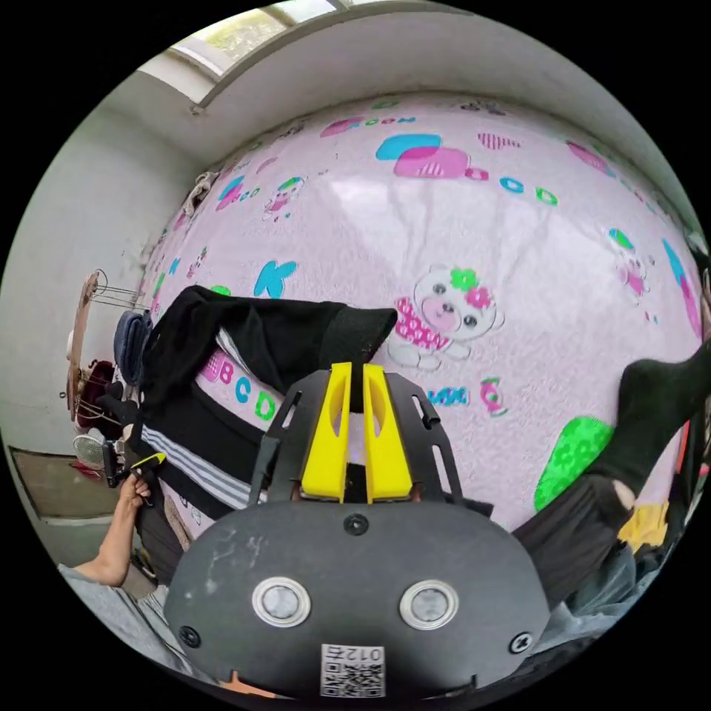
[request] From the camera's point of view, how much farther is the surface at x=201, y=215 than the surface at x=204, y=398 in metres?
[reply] 0.272
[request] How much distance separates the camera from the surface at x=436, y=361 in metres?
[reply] 0.231
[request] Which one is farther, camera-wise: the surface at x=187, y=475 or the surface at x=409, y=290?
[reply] surface at x=187, y=475
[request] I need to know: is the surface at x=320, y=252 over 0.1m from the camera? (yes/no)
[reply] yes
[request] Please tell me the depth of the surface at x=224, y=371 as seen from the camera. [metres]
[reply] 0.367
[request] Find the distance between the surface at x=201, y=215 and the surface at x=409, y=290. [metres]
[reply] 1.045
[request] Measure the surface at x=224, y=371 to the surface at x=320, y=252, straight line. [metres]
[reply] 0.292
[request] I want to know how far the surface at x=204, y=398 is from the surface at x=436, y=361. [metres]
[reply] 0.448
